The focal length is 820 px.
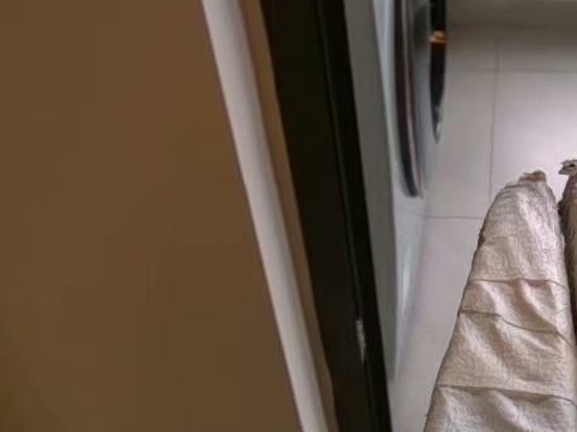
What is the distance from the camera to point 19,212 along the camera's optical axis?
65.4 centimetres

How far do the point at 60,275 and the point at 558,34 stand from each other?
70.98 inches

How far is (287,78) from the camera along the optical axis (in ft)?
2.03

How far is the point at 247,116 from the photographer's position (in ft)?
1.93

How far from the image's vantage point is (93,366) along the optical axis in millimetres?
754

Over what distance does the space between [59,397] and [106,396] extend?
0.159 feet

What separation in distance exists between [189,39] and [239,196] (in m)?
0.12

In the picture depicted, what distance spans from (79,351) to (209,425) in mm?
128

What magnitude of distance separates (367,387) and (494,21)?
5.596 feet

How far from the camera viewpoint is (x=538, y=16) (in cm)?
236.9

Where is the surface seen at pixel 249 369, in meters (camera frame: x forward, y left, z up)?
(0.705, 0.029, -0.130)

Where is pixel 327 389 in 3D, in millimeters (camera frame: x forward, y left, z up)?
(849, -42, -180)

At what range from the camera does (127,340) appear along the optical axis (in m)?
0.72

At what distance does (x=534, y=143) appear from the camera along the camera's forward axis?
1770mm

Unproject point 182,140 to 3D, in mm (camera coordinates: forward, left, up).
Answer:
(566, 65, 49)

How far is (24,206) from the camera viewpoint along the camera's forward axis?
2.120 ft

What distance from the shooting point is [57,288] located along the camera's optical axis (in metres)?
0.70
